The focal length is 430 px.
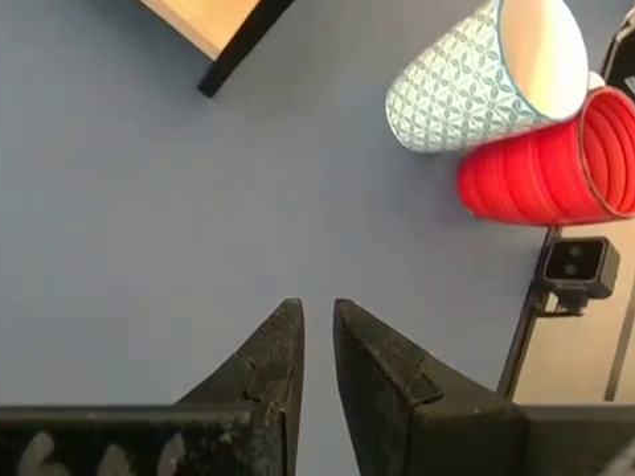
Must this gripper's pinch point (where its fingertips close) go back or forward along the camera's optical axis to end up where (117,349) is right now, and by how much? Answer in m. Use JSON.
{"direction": "forward", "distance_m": 0.109}

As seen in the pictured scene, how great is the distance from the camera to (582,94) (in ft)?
0.881

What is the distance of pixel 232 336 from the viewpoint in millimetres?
252

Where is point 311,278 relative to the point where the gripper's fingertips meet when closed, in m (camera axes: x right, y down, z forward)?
(-0.005, 0.006, 0.174)

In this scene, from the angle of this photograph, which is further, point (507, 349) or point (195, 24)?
point (507, 349)

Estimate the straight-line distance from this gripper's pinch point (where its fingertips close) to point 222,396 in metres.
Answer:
0.053

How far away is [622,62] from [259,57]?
621mm

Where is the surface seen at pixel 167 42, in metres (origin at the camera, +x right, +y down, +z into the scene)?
(-0.089, -0.115, 0.246)

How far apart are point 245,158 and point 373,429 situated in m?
0.214

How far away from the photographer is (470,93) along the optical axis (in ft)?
0.845

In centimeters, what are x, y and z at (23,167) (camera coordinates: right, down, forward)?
(-14.9, -3.6, 20.3)

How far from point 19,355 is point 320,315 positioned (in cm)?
17.3

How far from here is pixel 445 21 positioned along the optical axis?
36.8 cm

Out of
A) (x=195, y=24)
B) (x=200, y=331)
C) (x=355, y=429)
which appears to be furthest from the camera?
(x=200, y=331)

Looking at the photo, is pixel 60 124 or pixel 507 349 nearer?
pixel 60 124

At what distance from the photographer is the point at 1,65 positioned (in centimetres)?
20.2

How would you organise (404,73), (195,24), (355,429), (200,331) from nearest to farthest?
(355,429)
(195,24)
(200,331)
(404,73)

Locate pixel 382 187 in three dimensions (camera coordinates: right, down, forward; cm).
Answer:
(4.7, -3.7, 32.0)

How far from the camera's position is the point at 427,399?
0.061 m

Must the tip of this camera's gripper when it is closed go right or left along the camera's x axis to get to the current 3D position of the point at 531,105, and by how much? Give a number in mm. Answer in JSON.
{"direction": "right", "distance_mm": 115}

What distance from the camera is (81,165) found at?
21.7 cm

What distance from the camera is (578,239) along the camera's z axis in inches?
15.10

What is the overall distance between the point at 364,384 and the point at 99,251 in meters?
0.186

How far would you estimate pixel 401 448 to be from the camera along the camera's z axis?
0.217 ft

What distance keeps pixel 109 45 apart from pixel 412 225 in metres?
0.234

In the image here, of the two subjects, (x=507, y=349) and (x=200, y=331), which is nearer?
(x=200, y=331)

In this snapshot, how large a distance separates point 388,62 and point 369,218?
123mm
